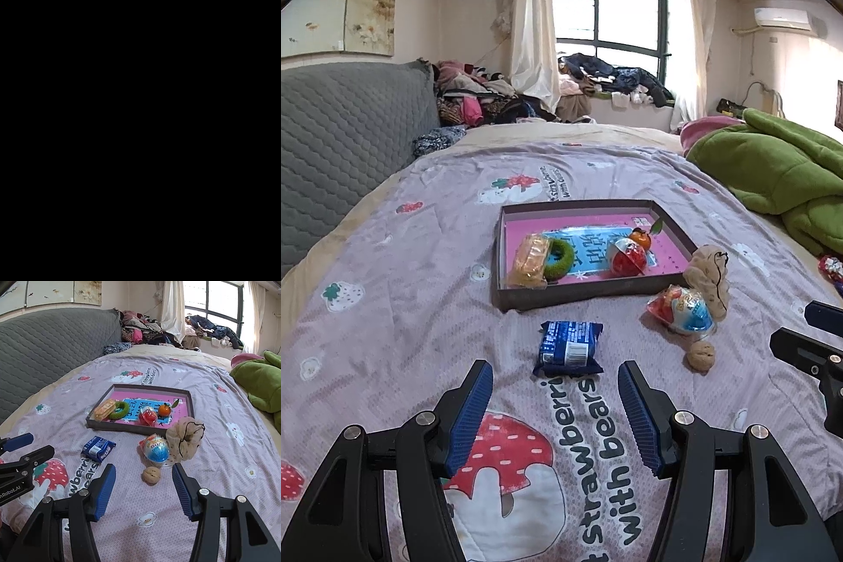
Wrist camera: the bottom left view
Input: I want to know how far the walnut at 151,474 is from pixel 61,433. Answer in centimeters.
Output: about 28.9cm
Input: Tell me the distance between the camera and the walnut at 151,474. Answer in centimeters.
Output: about 22.8cm
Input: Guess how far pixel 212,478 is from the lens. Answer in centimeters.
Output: about 23.1cm
